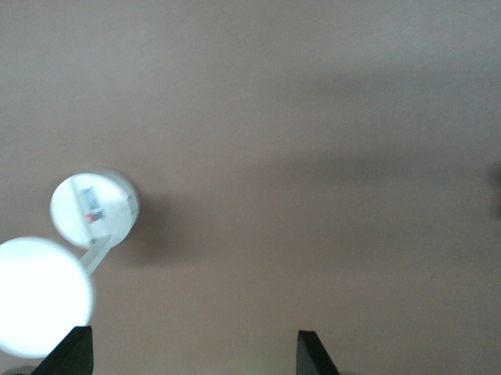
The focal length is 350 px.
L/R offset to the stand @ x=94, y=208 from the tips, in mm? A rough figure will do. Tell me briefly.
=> The off-center distance of the stand @ x=94, y=208 from the gripper centerline is 167 mm left.
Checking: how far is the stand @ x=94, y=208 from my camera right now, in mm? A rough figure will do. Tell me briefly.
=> The stand @ x=94, y=208 appears at a camera distance of 501 mm.
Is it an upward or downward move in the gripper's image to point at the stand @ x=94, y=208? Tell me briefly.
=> To face the stand @ x=94, y=208 head-on, the arm should shift in its camera frame up.
